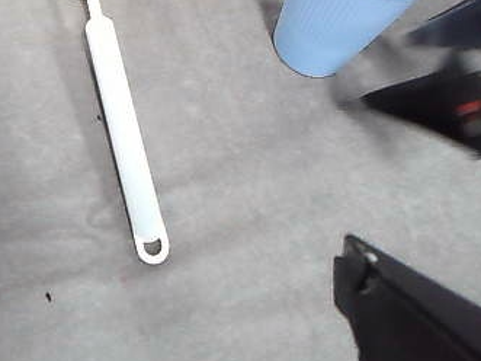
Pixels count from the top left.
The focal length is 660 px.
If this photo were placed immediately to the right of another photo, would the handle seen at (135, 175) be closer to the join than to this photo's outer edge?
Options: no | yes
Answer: yes
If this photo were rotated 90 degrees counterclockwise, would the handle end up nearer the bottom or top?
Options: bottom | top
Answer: bottom
